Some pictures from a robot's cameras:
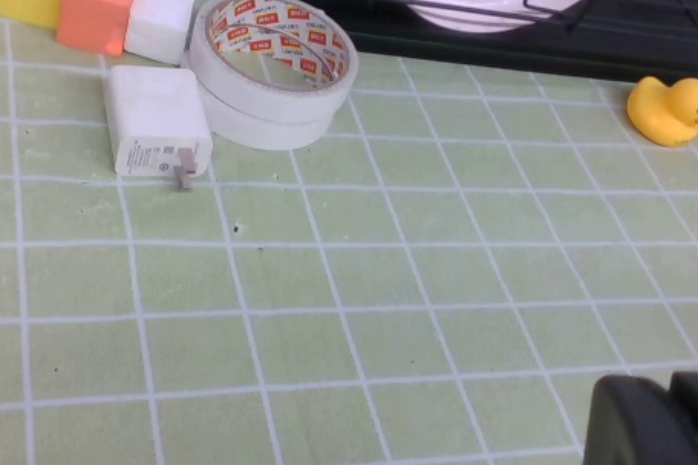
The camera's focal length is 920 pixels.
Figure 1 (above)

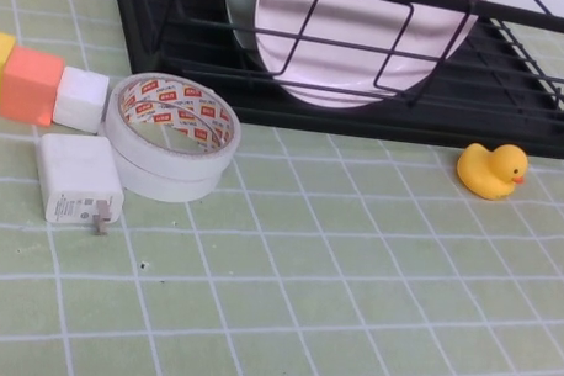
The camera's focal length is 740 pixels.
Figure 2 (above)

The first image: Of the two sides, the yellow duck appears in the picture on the right.
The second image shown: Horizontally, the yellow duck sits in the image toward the right.
